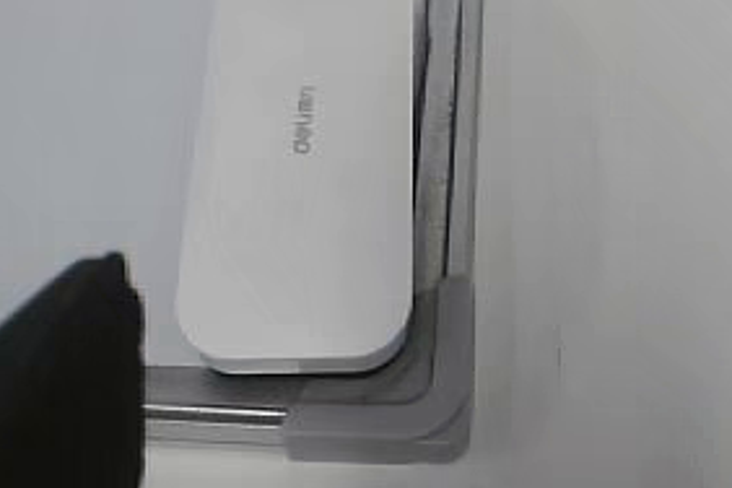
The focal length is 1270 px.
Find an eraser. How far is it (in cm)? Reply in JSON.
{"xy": [299, 170], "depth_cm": 39.4}
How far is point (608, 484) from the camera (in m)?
0.352
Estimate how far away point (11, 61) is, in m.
0.419
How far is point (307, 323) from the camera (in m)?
0.361
